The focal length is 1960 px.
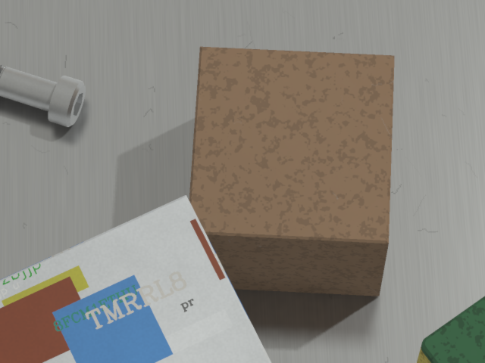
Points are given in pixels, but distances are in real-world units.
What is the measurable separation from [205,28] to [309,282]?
0.118 m

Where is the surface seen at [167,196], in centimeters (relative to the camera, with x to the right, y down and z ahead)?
(-2.9, 0.6, 74.8)

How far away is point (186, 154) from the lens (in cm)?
75.4

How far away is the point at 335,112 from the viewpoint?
69.1 centimetres

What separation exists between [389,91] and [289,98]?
0.035 meters

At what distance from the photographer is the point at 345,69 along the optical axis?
69.7 cm

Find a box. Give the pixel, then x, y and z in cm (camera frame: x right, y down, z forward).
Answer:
(295, 167), at (1.8, -0.5, 68.4)

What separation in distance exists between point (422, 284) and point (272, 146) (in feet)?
0.295

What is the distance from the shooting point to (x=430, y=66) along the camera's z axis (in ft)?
2.512

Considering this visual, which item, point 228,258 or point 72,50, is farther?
point 72,50

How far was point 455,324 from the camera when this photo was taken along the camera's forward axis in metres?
0.689

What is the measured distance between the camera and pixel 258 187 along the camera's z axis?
26.84 inches

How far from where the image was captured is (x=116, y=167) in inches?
29.62

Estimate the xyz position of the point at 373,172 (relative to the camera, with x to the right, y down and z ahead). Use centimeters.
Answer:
(4.6, -0.3, 68.3)

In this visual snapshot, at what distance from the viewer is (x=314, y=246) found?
26.87 inches

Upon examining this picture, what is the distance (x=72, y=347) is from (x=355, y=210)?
0.157 metres

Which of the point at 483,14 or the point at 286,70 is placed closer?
the point at 286,70

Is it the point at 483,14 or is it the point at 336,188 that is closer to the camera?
the point at 336,188
